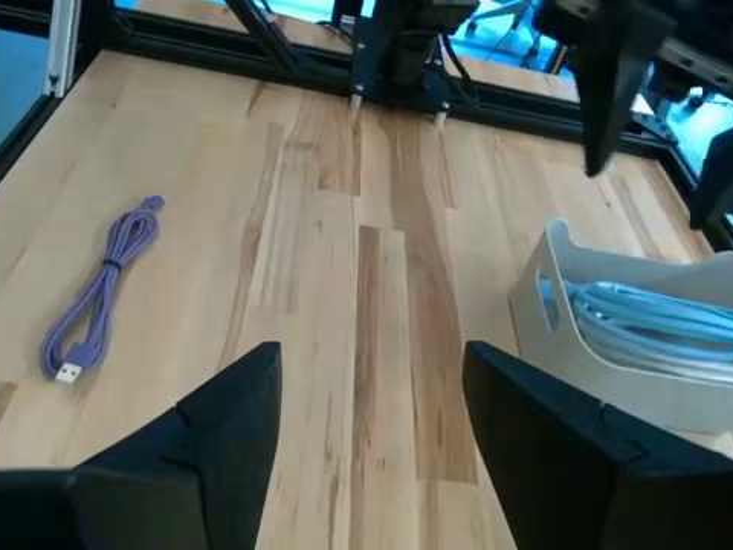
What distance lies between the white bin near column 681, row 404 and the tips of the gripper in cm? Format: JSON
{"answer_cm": 34.4}
